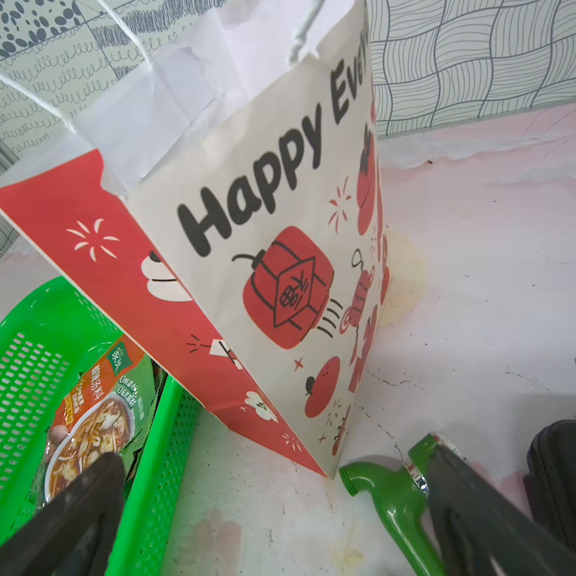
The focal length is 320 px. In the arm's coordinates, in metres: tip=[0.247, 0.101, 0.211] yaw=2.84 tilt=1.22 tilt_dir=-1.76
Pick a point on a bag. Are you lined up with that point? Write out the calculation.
Bag: at (199, 202)
Spot straight below the gripper: (351, 546)
Gap right in the image ≈ -0.008 m
Gap up in the image ≈ 0.055 m
Image right, in the arm's axes = (cos(yaw), sin(yaw)) = (cos(2.84), sin(2.84)) = (-0.955, 0.297)
Image up, in the arm's axes = (-sin(yaw), cos(yaw)) = (-0.297, -0.955)
Move = gap right × image right + gap up × image up = -0.008 × (-0.955, 0.297) + 0.055 × (-0.297, -0.955) = (-0.009, -0.055) m
Goal = tip + move = (0.247, 0.101) + (-0.009, -0.055) = (0.238, 0.046) m
Length of the move = √((-0.009)² + (-0.055)²) = 0.056 m
Lined up (within 0.02 m)? 0.056 ≥ 0.02, so no
